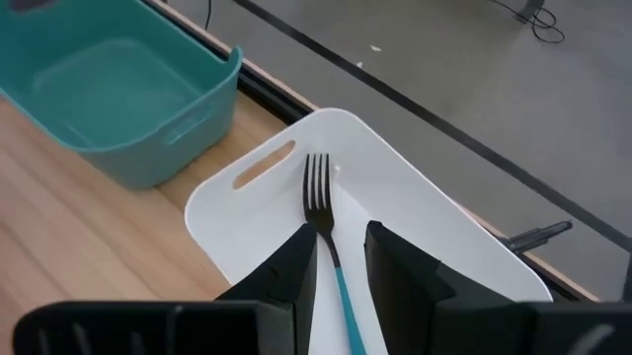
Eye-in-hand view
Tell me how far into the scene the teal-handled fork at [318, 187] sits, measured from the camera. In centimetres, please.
Estimated at 27.2 centimetres.
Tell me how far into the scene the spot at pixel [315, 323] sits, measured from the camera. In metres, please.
Roughly 0.233 metres from the viewpoint.
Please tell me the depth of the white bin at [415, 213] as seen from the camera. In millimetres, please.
About 236 millimetres.
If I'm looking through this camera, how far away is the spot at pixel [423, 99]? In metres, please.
It's 1.593 metres away.
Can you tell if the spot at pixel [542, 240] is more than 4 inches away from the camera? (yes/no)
yes
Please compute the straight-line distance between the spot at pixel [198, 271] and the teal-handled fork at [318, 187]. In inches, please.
approx 4.5 inches
